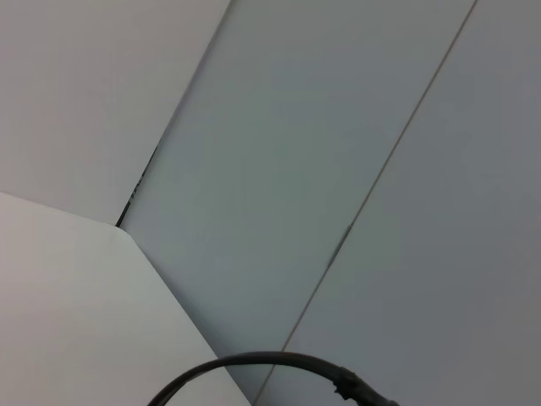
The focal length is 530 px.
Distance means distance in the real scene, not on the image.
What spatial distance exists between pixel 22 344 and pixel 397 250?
0.326m

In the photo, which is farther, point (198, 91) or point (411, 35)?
point (198, 91)

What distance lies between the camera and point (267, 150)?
63.4cm

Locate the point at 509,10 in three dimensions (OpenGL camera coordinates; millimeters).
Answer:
(205, 164, -455)

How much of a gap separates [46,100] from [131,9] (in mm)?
159

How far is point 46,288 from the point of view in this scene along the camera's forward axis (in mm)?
537

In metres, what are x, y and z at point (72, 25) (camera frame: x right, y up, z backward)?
(-0.243, 0.218, -0.659)

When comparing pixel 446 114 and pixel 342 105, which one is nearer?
pixel 446 114

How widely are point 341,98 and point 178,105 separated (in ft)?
0.997

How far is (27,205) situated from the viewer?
0.714 meters

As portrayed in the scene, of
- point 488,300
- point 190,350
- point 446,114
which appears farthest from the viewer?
point 190,350

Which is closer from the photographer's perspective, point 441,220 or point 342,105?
point 441,220

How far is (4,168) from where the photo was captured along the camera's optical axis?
69.4cm

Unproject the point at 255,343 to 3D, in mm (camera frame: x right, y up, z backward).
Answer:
(-16, -152, -574)

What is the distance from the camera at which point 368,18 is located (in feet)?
1.861

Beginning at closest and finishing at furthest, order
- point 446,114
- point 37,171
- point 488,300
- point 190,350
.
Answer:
point 488,300 < point 446,114 < point 190,350 < point 37,171

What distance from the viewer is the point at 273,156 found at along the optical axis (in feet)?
2.049

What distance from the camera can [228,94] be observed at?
0.713m

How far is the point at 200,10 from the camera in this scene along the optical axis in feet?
2.422

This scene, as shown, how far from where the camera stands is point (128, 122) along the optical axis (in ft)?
2.481

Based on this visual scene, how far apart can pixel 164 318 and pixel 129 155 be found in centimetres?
28.0

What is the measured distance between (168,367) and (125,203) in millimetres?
360

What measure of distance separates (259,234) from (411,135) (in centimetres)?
20.8
